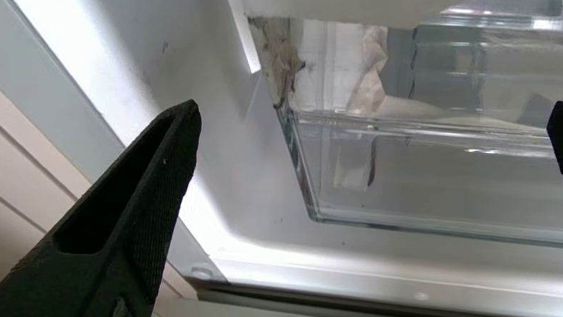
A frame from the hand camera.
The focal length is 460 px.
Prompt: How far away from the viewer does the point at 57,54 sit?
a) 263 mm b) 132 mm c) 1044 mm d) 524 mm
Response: b

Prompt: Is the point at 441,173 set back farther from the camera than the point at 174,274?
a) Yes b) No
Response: b

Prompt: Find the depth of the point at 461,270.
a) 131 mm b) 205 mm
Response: b

